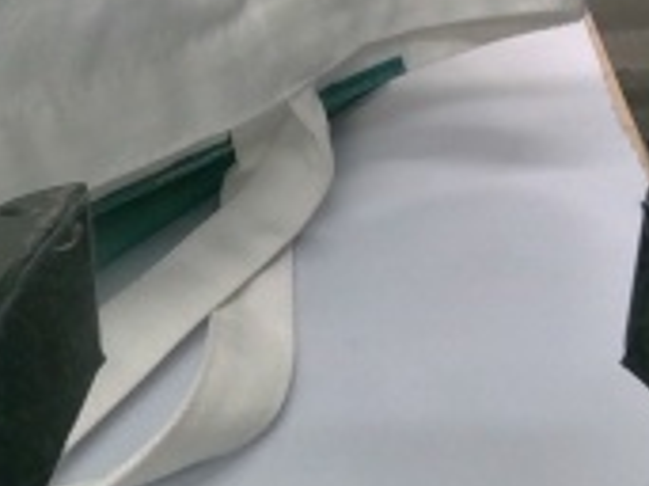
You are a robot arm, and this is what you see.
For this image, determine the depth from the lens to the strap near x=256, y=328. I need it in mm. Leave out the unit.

222

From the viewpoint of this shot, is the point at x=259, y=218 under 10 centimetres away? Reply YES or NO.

NO.

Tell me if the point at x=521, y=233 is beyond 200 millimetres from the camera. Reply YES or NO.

YES.

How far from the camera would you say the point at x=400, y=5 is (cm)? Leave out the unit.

24.9

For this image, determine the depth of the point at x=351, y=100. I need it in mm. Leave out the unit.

299

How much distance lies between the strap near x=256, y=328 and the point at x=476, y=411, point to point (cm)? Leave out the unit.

6.2

